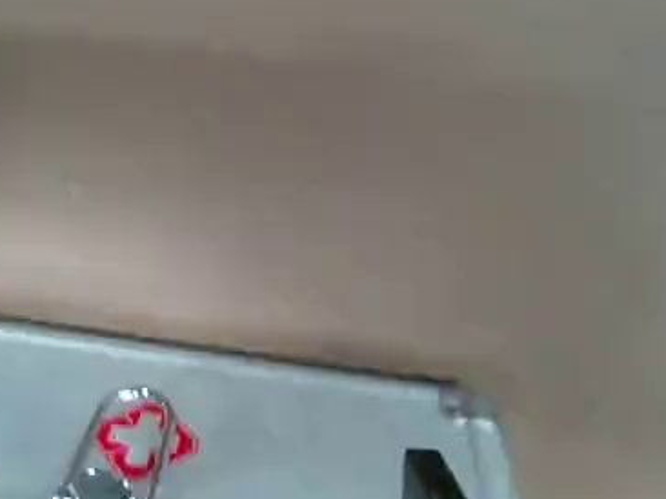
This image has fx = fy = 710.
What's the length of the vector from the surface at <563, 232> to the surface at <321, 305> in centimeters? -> 8.6
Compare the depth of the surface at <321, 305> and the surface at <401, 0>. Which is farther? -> surface at <321, 305>
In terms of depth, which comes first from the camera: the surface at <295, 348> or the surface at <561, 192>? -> surface at <561, 192>
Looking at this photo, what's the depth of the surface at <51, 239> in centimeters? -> 25.1
